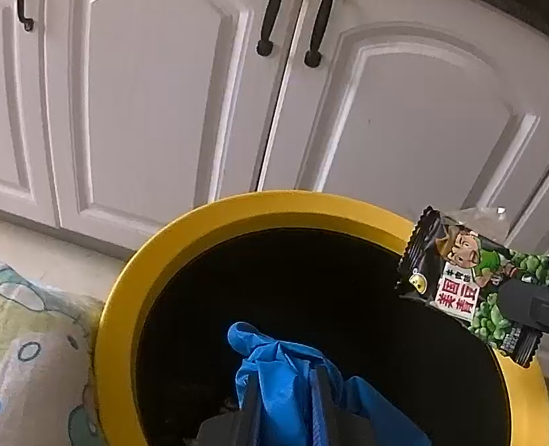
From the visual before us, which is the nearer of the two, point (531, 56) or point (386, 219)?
point (386, 219)

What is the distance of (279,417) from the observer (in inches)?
3.94

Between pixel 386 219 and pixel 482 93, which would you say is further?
pixel 482 93

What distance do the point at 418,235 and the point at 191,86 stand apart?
1.497ft

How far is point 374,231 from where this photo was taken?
304mm

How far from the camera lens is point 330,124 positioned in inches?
21.41

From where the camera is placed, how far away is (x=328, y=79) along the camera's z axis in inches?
19.97

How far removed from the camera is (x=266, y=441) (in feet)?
0.318

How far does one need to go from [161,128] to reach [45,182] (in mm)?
308

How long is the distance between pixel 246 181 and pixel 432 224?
46.7cm

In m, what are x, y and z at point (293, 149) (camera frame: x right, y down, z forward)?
(0.027, -0.104, 0.579)

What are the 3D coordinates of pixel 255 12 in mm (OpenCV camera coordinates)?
(-24, -269, 473)

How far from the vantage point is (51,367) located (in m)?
0.127

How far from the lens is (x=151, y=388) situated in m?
0.198

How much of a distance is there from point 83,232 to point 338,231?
0.648m

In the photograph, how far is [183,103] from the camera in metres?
0.571

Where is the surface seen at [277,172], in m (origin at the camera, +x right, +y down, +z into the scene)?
(0.004, -0.075, 0.609)

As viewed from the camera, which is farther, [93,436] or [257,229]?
[257,229]

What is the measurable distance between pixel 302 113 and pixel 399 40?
16.4 cm

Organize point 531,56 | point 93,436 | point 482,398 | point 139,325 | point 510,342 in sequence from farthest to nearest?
point 531,56, point 482,398, point 139,325, point 510,342, point 93,436

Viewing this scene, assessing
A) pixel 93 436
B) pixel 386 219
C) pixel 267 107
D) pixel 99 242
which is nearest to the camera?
pixel 93 436

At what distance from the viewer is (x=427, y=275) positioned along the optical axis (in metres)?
0.180

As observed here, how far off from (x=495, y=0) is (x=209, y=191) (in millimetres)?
503
